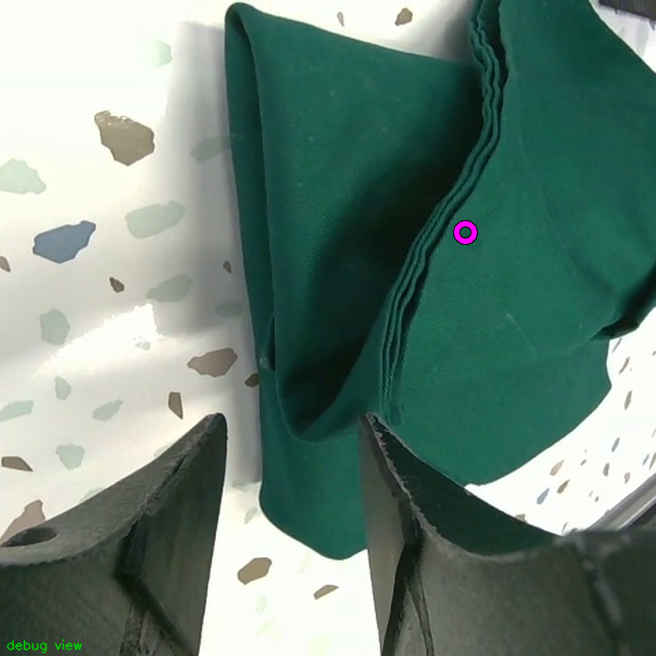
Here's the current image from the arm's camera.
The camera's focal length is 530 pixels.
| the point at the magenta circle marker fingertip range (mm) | 86 |
